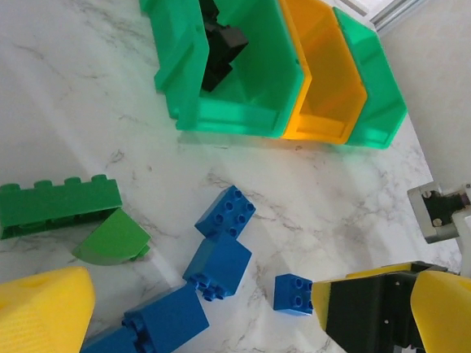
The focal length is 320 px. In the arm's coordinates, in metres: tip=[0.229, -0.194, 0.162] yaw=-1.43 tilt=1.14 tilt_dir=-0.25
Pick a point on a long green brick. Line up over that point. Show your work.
Long green brick: pixel (55, 204)
Going straight down, the gripper lands at: (101, 317)
Error right in the picture ≈ -0.046 m
Error up in the picture ≈ 0.055 m
Picture right, in the arm's axes = (cos(yaw), sin(yaw)) = (cos(-1.43), sin(-1.43)) = (0.140, -0.990)
Picture up, in the arm's axes = (-sin(yaw), cos(yaw)) = (0.990, 0.140)
Move = error right × picture right + error up × picture up = -0.046 × (0.140, -0.990) + 0.055 × (0.990, 0.140) = (0.048, 0.053) m
Goal = tip + move = (0.229, -0.194) + (0.048, 0.053) = (0.277, -0.141) m
Length of the move = √(0.048² + 0.053²) = 0.072 m
Lined up already (within 0.02 m)? 0.072 ≥ 0.02, so no
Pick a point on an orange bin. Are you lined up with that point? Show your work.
Orange bin: pixel (328, 74)
Going straight down, the gripper lands at: (101, 317)
Error right in the picture ≈ 0.207 m
Error up in the picture ≈ 0.310 m
Picture right, in the arm's axes = (cos(yaw), sin(yaw)) = (cos(-1.43), sin(-1.43)) = (0.140, -0.990)
Picture up, in the arm's axes = (-sin(yaw), cos(yaw)) = (0.990, 0.140)
Move = error right × picture right + error up × picture up = 0.207 × (0.140, -0.990) + 0.310 × (0.990, 0.140) = (0.336, -0.162) m
Goal = tip + move = (0.229, -0.194) + (0.336, -0.162) = (0.565, -0.356) m
Length of the move = √(0.336² + (-0.162)²) = 0.373 m
Lined up (within 0.02 m)? 0.373 ≥ 0.02, so no
